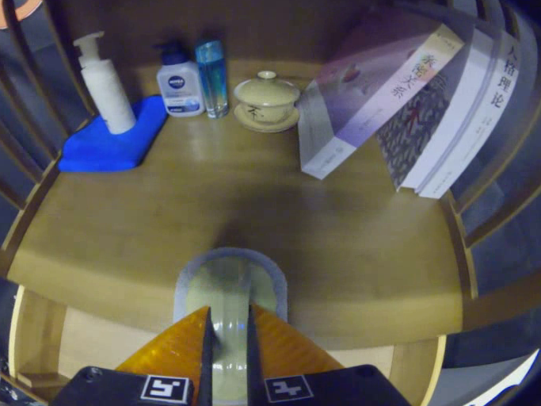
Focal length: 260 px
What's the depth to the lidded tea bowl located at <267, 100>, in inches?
10.9 in
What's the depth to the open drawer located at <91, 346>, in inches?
9.1 in
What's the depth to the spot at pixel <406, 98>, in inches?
6.9 in
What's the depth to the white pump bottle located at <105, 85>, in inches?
9.5 in
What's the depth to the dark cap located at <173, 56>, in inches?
10.0 in
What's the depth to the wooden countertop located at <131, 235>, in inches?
9.0 in
